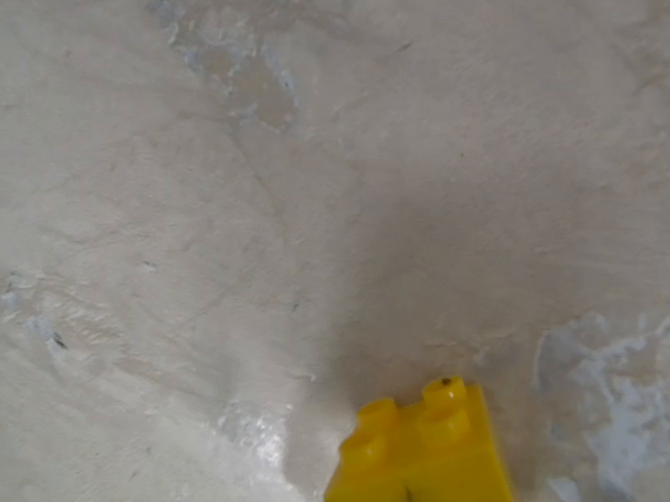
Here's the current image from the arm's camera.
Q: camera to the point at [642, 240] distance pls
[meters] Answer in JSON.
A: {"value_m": 0.089}
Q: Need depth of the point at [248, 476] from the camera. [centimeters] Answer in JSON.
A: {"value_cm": 11.5}
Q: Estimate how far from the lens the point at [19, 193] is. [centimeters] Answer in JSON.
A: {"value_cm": 12.8}
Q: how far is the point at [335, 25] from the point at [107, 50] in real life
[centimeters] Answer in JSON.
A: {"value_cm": 5.7}
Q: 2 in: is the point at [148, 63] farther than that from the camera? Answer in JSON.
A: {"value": true}
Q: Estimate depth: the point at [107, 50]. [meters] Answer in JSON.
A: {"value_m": 0.119}
